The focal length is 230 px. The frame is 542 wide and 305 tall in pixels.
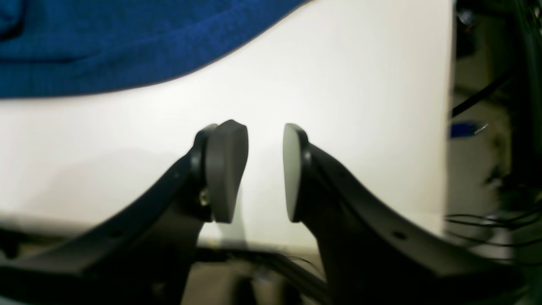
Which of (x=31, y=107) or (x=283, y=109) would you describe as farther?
(x=283, y=109)

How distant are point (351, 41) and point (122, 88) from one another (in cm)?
20.7

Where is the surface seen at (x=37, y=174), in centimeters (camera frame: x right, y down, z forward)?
(-12.4, 1.1, 12.1)

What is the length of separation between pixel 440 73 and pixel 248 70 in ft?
1.007

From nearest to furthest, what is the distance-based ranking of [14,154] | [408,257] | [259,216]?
[408,257]
[14,154]
[259,216]

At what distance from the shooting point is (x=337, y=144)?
0.218 metres

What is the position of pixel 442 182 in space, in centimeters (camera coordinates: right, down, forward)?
(23.3, 4.0, 31.5)

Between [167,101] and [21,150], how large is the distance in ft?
0.250

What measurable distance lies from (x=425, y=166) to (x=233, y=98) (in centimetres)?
26.4

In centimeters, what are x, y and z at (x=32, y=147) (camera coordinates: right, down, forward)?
(-12.4, -0.3, 11.9)

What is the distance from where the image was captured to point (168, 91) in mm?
151

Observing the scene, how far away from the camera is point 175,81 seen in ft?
0.504

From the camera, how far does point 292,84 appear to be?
0.194 metres

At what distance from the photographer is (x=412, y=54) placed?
29.3 centimetres

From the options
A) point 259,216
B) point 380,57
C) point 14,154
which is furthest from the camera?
point 380,57

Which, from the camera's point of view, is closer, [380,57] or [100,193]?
[100,193]

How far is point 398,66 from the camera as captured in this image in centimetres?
27.5

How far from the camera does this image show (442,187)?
12.36 inches

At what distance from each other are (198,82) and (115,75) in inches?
1.89

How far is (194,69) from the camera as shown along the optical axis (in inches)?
6.21

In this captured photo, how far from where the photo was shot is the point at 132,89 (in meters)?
0.141
